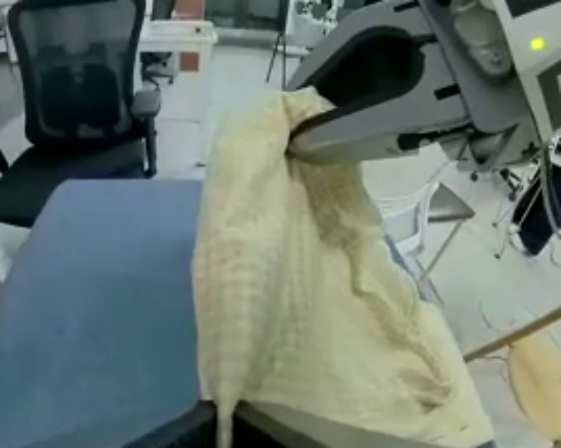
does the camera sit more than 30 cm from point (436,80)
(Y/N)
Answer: N
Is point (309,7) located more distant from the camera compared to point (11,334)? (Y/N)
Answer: Y
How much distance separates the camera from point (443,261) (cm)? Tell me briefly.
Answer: Maybe 167 cm.
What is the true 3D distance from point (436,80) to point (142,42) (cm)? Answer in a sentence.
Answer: The distance is about 173 cm.
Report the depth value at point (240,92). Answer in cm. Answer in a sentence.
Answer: The camera is 326 cm from point (240,92).
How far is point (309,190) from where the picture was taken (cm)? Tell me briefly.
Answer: Roughly 19 cm.
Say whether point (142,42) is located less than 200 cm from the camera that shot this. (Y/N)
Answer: Y
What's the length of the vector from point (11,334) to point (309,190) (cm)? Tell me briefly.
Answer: ~38 cm
